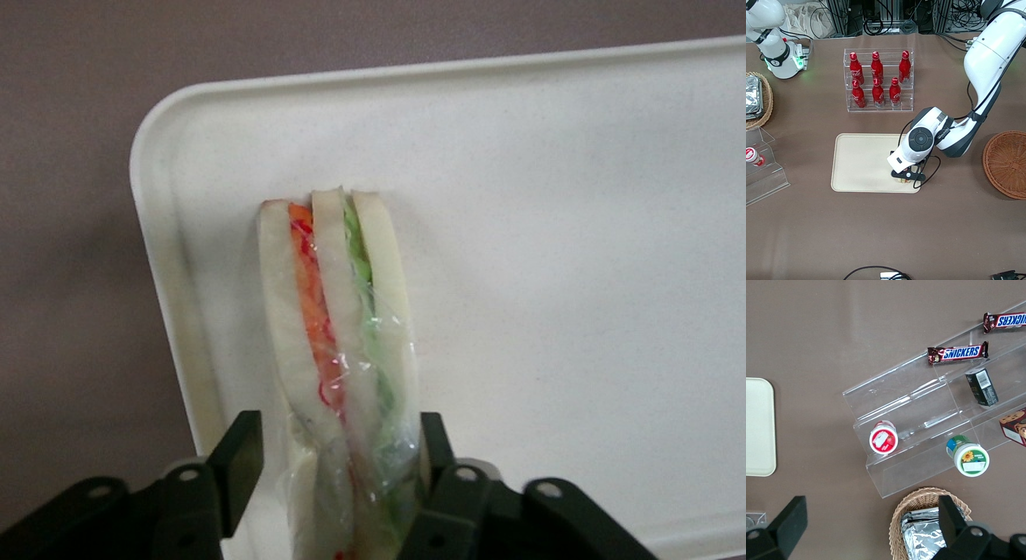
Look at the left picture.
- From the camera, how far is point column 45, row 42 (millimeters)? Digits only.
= 165
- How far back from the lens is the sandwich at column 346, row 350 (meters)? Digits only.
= 0.137
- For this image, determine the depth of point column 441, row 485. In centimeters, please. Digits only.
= 10.9
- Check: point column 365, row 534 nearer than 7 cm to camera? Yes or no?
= no
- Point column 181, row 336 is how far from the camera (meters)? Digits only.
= 0.192
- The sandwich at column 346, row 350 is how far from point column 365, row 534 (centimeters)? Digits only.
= 5.6
